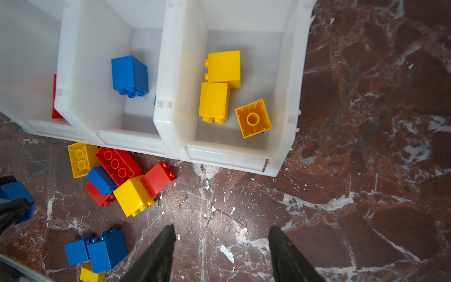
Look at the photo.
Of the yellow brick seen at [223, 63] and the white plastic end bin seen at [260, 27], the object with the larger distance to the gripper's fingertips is the white plastic end bin.
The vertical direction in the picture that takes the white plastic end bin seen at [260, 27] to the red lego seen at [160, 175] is down.
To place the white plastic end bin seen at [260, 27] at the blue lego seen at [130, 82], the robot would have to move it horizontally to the left in the image.
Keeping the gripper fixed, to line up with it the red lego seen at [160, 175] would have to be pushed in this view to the right.
